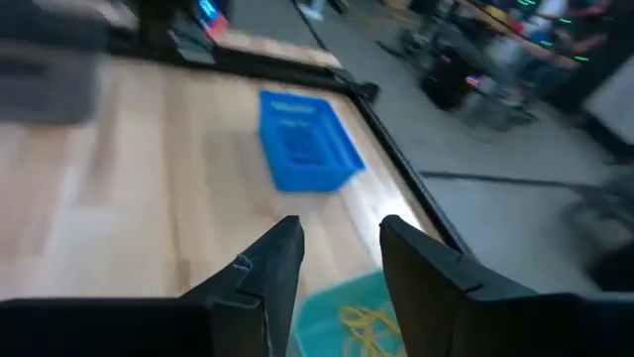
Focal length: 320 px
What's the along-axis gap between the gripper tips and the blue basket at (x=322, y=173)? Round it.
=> Roughly 11in.
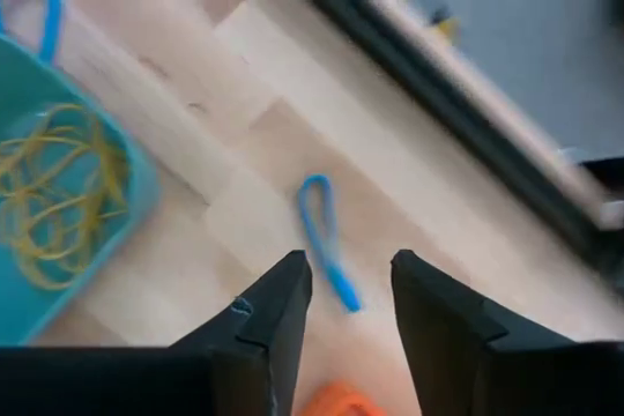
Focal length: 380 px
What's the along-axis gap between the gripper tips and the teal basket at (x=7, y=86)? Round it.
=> Roughly 4in.
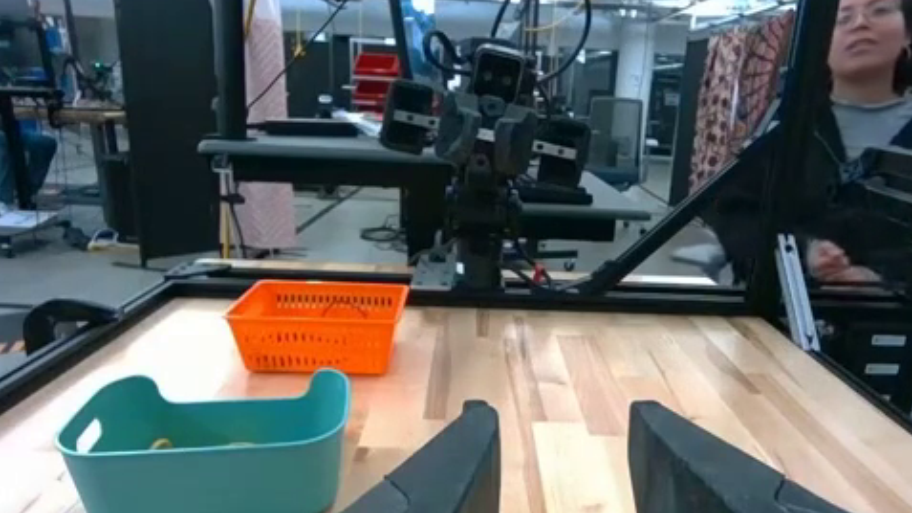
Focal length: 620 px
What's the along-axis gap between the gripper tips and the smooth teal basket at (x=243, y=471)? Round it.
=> Roughly 7in.
